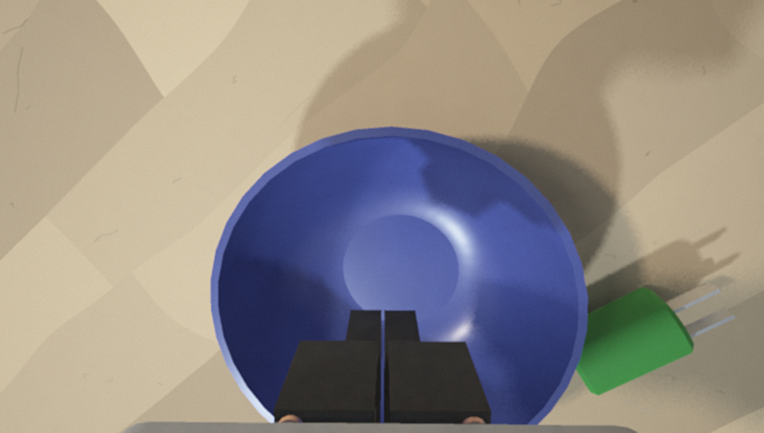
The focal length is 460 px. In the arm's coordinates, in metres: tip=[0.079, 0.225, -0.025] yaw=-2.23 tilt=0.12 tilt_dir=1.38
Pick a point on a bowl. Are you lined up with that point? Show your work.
Bowl: at (402, 255)
Where the gripper would land: (397, 274)
Gap right in the picture ≈ 0.002 m
Gap up in the picture ≈ 0.009 m
Picture right, in the arm's axes = (cos(yaw), sin(yaw)) = (cos(-2.23), sin(-2.23)) = (-0.612, -0.790)
Picture up, in the arm's axes = (-sin(yaw), cos(yaw)) = (0.790, -0.612)
Move = gap right · picture right + gap up · picture up = 0.002 · (-0.612, -0.790) + 0.009 · (0.790, -0.612) = (0.006, -0.007) m
Goal = tip + move = (0.079, 0.225) + (0.006, -0.007) = (0.085, 0.218) m
Distance to move = √(0.006² + (-0.007)²) = 0.009 m
Lined up (within 0.02 m)? 0.009 < 0.02, so yes
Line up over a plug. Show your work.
Plug: at (641, 336)
Where the gripper would land: (397, 274)
Gap right in the picture ≈ 0.097 m
Gap up in the picture ≈ -0.009 m
Picture right, in the arm's axes = (cos(yaw), sin(yaw)) = (cos(-2.23), sin(-2.23)) = (-0.612, -0.790)
Picture up, in the arm's axes = (-sin(yaw), cos(yaw)) = (0.790, -0.612)
Move = gap right · picture right + gap up · picture up = 0.097 · (-0.612, -0.790) + (-0.009) · (0.790, -0.612) = (-0.066, -0.071) m
Goal = tip + move = (0.079, 0.225) + (-0.066, -0.071) = (0.013, 0.154) m
Distance to move = √((-0.066)² + (-0.071)²) = 0.097 m
Lined up before the move (within 0.02 m)? 0.097 ≥ 0.02, so no
